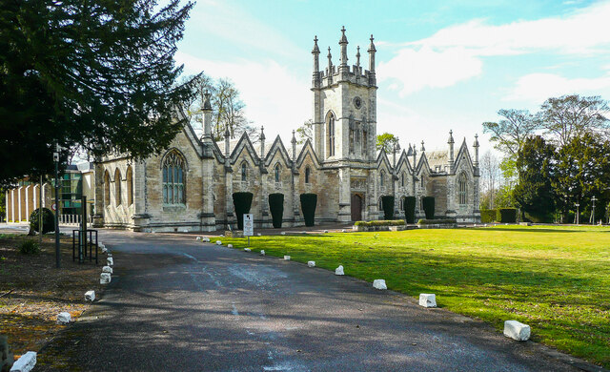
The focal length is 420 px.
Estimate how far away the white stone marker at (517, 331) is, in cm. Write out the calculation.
Opposite edges: (503, 326), (530, 335)
Actual size across the line of sight ≈ 41.3 cm
Size in the image = sqrt((530 - 503)^2 + (335 - 326)^2) = 28 px
Depth = focal length * actual size / size in the image = 420 * 41.3 / 28 = 619.5 cm
